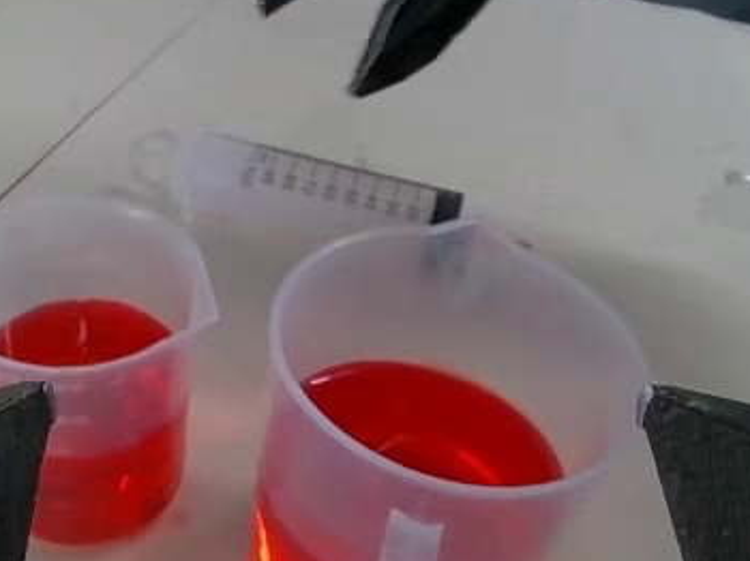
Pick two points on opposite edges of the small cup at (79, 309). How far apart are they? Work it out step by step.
Actual span: about 10.4 cm
Edges: (30, 202), (168, 504)
Span in the image = sqrt((168 - 30)^2 + (504 - 202)^2) = 332 px
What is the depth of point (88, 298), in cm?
27.7
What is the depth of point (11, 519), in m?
0.086
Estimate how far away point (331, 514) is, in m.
0.193
